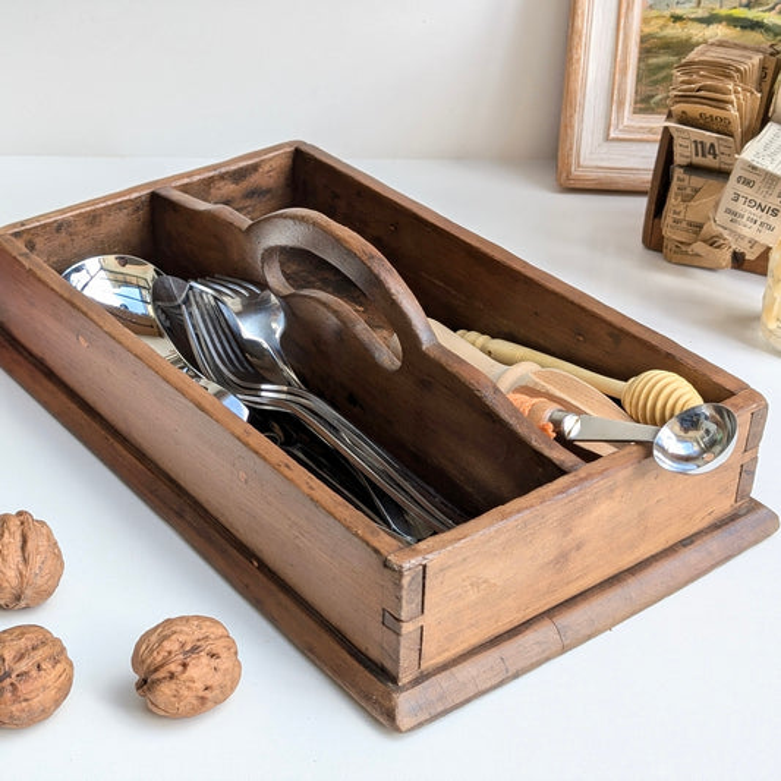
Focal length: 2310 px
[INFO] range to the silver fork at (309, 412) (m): 1.08
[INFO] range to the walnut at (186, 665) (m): 0.93
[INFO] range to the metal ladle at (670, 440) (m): 0.99
